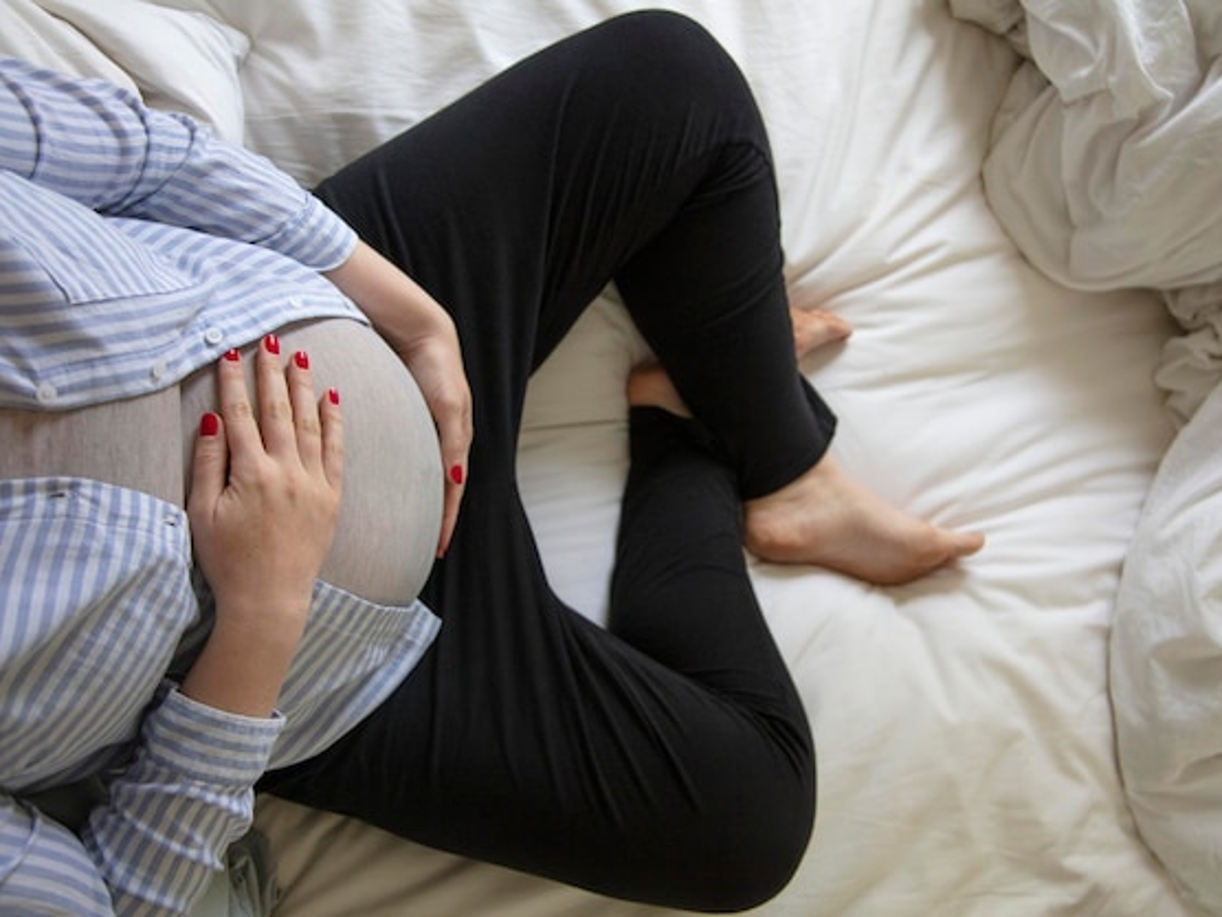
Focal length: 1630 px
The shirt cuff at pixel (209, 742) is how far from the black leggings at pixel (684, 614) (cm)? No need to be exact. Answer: Straight line: 41 cm.
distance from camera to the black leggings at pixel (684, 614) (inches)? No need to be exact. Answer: 52 in or so.
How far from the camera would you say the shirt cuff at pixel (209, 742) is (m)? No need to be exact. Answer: 1.03 m from the camera.
